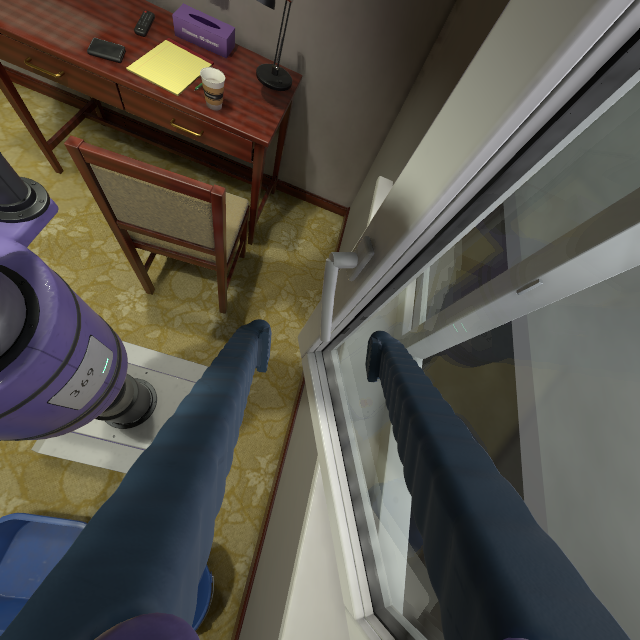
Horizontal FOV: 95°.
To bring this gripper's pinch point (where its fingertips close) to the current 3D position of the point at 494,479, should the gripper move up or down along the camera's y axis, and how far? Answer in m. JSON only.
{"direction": "down", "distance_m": 0.018}

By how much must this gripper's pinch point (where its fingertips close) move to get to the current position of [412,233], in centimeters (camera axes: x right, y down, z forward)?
(9.5, -11.8, -0.4)

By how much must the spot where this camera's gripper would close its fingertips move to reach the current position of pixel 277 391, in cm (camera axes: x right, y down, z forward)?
(-23.0, 35.9, 129.0)

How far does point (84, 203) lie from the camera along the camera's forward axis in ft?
5.547

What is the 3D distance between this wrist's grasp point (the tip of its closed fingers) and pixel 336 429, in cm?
39.1

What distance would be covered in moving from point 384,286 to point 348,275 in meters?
0.053

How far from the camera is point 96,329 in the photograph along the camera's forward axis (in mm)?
558

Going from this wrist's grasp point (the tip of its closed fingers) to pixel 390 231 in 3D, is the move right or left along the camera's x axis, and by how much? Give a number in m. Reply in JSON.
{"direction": "right", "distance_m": 0.079}

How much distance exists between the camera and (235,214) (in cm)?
137.8

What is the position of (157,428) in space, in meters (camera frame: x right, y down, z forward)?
(-0.651, 0.435, 1.172)

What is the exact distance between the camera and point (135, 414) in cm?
107.6

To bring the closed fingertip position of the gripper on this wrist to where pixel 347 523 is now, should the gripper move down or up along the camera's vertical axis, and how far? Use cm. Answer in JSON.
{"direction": "down", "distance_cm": 36.7}

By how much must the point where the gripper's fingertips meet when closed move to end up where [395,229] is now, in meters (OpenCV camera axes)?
(0.082, -0.127, 0.012)

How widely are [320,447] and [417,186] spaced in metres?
0.546

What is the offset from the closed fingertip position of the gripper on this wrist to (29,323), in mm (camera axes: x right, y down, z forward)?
(-403, -25, 105)

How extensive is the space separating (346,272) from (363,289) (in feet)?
0.162

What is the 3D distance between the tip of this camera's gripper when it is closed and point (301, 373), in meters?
1.396

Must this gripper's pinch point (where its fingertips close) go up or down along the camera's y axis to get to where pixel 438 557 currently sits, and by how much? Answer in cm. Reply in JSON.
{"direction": "down", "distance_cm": 3.6}

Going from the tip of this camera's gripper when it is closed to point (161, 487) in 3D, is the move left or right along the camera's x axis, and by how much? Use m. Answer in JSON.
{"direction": "left", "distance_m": 0.038}

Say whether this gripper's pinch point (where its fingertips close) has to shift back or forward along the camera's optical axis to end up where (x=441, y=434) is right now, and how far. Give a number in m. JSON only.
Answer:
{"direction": "back", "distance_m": 0.188}
